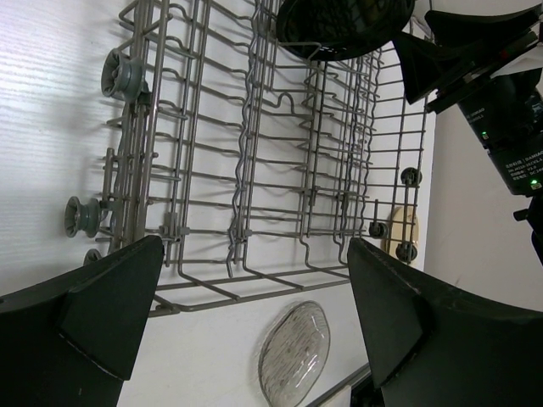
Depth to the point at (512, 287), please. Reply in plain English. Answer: The range from the camera to the point at (512, 287) is 76.0 centimetres.
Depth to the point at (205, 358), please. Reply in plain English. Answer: The range from the camera to the point at (205, 358) is 37.1 centimetres.
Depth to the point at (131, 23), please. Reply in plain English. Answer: The range from the camera to the point at (131, 23) is 27.6 centimetres.
